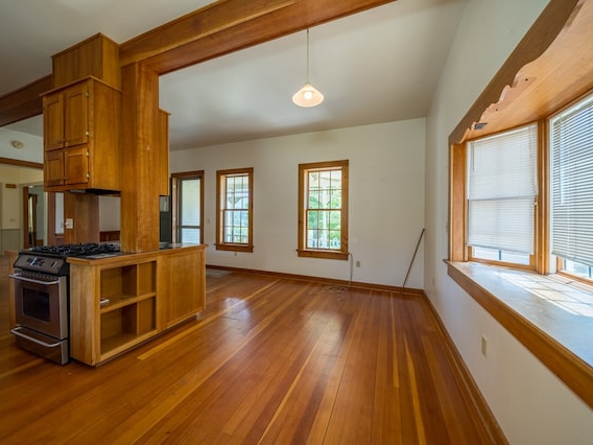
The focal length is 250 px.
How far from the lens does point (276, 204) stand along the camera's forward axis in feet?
17.2

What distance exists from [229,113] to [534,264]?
403 cm

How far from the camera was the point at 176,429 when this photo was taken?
4.67 ft

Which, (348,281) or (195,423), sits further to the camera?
(348,281)

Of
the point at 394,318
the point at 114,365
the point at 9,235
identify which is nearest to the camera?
the point at 114,365

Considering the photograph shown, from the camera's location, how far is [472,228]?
7.70 feet

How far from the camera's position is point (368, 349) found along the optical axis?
7.86ft

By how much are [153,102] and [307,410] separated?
9.88 feet

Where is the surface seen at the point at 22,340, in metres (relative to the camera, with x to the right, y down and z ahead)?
(-2.46, 1.05, 2.16)

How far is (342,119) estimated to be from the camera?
425cm

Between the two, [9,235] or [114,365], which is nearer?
[114,365]

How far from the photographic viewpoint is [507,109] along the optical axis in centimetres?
172

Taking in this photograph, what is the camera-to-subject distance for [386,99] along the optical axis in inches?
139

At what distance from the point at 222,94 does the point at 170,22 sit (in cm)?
124

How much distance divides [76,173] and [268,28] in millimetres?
2134

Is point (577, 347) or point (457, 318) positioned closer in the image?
point (577, 347)

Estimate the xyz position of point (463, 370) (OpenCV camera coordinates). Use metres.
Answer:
(1.26, 1.13, 1.98)

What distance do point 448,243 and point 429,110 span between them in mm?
2271

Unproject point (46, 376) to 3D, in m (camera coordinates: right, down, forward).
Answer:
(-1.91, 1.17, 1.84)

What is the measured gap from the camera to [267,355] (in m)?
2.24

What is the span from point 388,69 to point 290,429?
11.0 feet

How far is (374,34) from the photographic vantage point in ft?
7.51

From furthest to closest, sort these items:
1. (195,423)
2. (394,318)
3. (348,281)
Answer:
(348,281)
(394,318)
(195,423)
